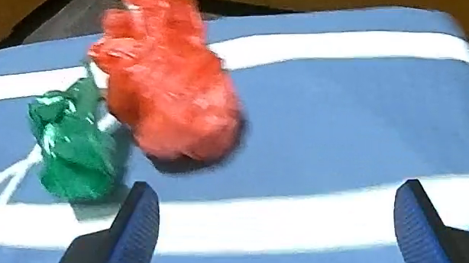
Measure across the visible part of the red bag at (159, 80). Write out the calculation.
True size ≈ 6.6 cm
Opposite edges: (107, 105), (216, 54)
Size in the image = √((216 - 107)² + (105 - 54)²) = 120 px
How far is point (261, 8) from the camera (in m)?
1.231
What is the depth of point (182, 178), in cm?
25.0
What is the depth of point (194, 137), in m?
0.233
